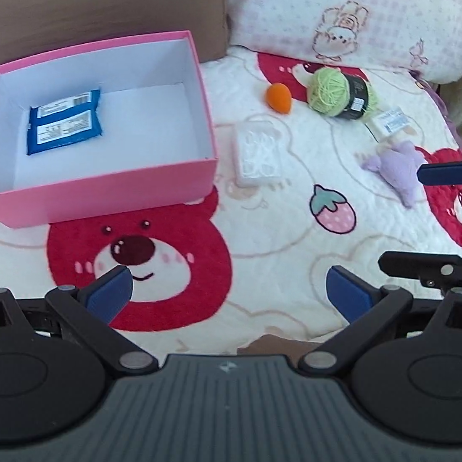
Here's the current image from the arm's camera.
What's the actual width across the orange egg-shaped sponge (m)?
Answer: 0.041 m
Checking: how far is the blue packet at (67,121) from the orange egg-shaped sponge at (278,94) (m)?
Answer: 0.317 m
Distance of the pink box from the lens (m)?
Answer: 0.421 m
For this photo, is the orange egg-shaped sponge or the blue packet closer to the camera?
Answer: the blue packet
